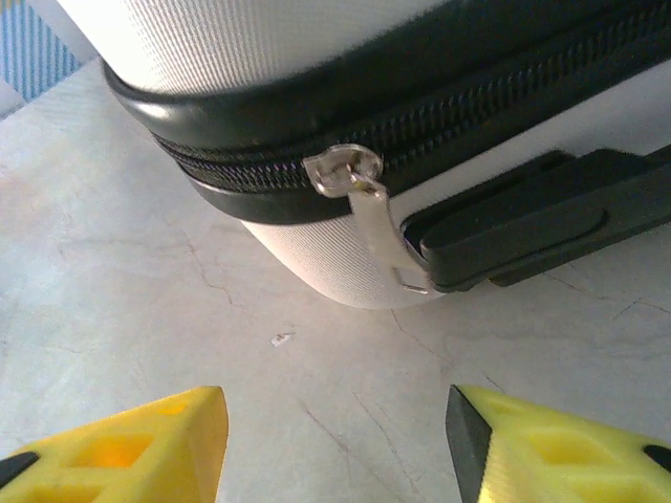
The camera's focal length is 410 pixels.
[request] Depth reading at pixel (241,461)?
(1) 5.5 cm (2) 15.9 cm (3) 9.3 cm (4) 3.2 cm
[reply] 2
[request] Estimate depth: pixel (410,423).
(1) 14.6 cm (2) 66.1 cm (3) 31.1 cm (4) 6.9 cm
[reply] 1
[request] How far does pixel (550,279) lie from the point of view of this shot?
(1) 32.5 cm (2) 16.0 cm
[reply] 2
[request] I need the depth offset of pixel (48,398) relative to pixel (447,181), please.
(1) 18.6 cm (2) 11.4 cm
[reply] 2
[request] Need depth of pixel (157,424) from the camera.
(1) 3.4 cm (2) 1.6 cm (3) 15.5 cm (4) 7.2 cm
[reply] 4
